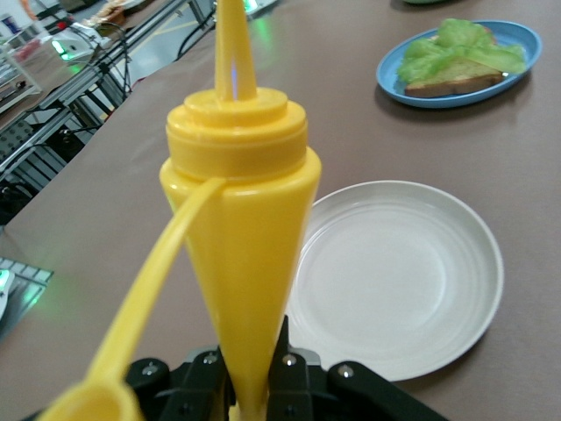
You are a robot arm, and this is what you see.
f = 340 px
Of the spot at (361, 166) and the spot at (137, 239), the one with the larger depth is the spot at (137, 239).
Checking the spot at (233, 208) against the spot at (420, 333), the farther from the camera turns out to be the spot at (420, 333).
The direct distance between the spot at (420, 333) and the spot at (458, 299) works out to 1.6 in.
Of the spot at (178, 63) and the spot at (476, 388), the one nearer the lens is the spot at (476, 388).
